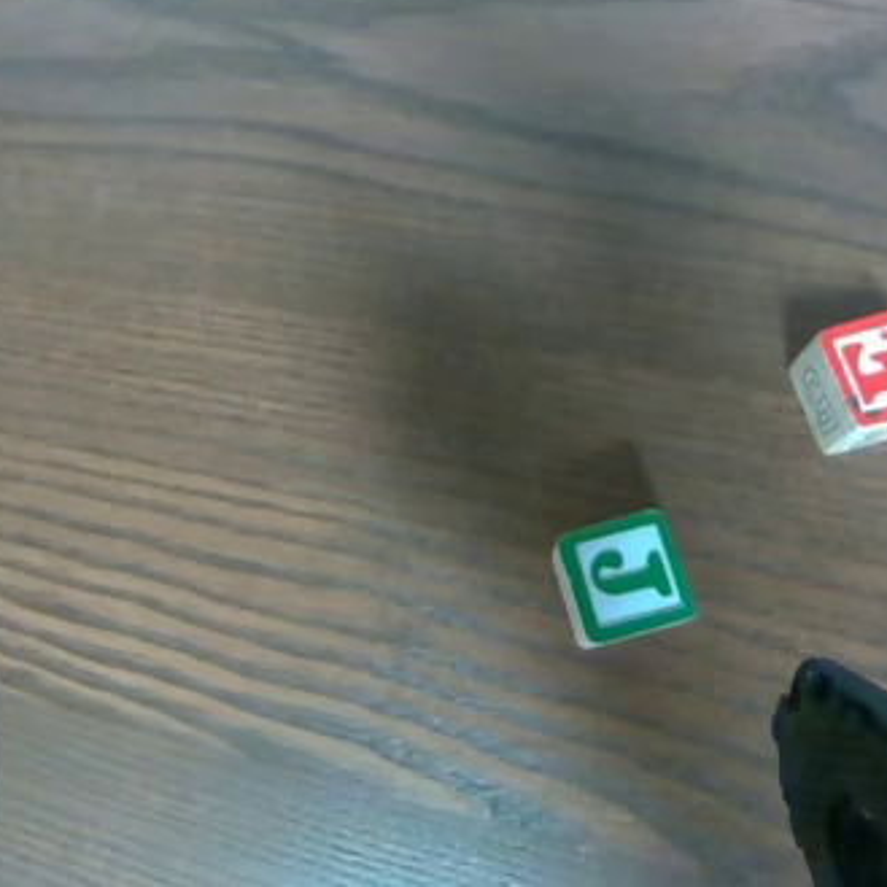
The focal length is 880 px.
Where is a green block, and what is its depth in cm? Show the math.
Position in the image: (618, 559)
Endpoints: (563, 595), (680, 562)
Apparent size = √((680 − 563)² + (595 − 562)²) = 122 px
Real size ≈ 3.2 cm
Distance = focal length × real size / apparent size = 880 × 3.2 / 122 = 23.1 cm
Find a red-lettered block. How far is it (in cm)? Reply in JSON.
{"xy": [874, 376], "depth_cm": 23.9}
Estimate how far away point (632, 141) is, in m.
0.305
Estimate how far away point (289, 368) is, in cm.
29.8
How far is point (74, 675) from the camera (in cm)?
27.7
